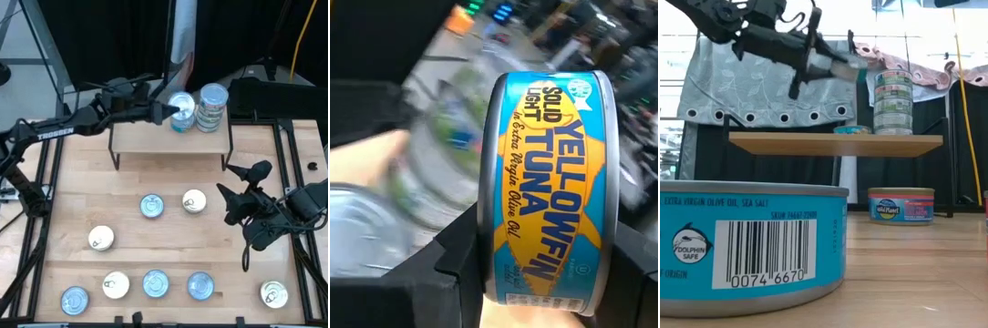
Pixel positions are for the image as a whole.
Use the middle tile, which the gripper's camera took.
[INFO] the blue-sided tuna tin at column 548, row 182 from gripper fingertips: 4 centimetres.
